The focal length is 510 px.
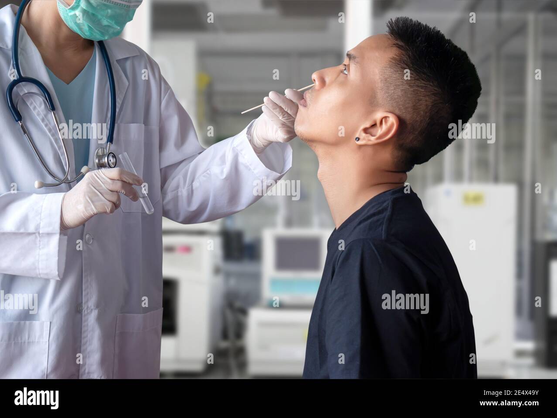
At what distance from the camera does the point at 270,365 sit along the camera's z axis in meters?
3.41

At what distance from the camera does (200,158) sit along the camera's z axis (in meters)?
1.21

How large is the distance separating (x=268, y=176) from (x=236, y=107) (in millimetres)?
2265

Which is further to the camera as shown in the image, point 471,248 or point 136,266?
point 471,248

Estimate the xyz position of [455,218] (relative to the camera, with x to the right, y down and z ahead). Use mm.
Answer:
(1220, 68, 3518)

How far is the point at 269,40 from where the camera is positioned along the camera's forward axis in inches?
157

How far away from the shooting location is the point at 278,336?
3375mm

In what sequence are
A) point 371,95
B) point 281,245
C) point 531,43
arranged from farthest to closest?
point 531,43 > point 281,245 > point 371,95

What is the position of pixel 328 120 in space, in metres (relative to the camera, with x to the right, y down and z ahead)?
(0.09, -0.16, 0.94)

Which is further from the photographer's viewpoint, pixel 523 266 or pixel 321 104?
pixel 523 266

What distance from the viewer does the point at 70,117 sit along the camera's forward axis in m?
1.08

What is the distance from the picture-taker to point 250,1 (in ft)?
11.5

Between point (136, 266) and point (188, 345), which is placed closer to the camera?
point (136, 266)

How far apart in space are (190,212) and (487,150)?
7.03 metres

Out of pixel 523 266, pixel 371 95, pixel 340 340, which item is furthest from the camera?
pixel 523 266

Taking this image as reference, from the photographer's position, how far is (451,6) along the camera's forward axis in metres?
2.32

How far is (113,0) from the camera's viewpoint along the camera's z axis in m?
1.01

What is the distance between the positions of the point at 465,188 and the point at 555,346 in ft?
5.09

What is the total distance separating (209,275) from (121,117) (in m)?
2.56

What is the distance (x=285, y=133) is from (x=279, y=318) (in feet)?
7.99

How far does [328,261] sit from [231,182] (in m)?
0.35

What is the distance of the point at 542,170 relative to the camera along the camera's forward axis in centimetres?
683

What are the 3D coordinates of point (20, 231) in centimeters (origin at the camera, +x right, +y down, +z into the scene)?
(-46, 4, 90)
